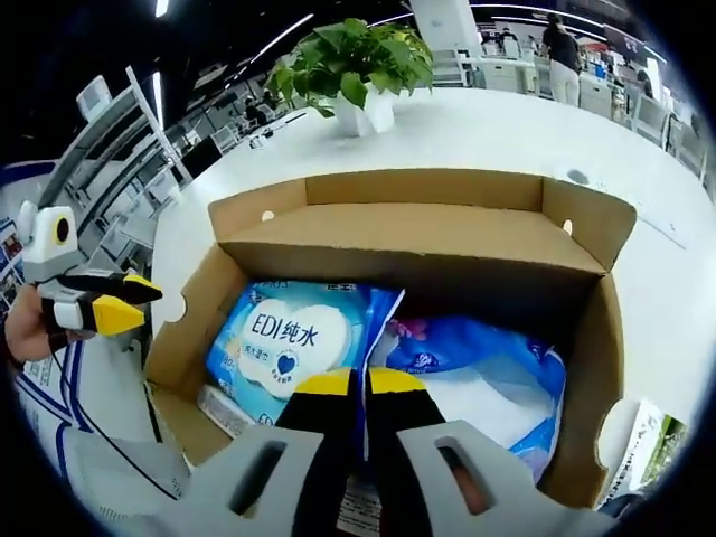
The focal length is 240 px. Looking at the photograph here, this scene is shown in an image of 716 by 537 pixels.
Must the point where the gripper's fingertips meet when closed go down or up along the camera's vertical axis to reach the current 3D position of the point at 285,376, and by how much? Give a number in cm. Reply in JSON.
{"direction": "down", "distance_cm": 1.8}

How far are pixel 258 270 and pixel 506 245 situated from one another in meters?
0.194

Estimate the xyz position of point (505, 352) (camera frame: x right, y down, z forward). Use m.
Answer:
(0.079, 0.048, 0.103)

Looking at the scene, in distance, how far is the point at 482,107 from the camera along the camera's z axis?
46.1cm

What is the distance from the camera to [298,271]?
174 millimetres

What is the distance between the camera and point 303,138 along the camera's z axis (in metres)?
0.679

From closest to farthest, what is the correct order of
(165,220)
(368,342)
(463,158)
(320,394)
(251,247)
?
(320,394) → (368,342) → (251,247) → (463,158) → (165,220)

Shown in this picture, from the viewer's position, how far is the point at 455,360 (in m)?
0.108

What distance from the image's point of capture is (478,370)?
0.101m

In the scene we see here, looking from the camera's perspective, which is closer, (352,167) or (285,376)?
(285,376)

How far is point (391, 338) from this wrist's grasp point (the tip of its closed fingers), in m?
0.015

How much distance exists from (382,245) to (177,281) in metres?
0.454

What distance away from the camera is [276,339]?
16.1 centimetres

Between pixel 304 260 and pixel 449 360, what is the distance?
0.112m

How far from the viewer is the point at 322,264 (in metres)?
0.154

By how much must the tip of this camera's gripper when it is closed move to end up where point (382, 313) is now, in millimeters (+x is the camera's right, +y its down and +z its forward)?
(2, -27, 5)

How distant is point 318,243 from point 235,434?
160 mm

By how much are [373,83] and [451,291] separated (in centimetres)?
41.4

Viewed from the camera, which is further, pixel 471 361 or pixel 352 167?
pixel 352 167

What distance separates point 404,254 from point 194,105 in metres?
6.752

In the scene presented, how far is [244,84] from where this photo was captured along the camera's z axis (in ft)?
13.588

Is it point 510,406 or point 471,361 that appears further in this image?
point 471,361

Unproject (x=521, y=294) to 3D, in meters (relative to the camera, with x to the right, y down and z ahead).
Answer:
(0.084, 0.016, 0.100)

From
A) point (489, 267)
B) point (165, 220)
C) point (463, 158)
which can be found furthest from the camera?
point (165, 220)

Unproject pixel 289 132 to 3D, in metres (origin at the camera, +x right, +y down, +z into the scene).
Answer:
(-0.291, -0.550, 0.843)

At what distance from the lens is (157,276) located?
1.450 feet

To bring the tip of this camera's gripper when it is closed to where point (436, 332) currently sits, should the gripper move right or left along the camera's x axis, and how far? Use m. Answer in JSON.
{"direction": "right", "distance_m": 0.033}
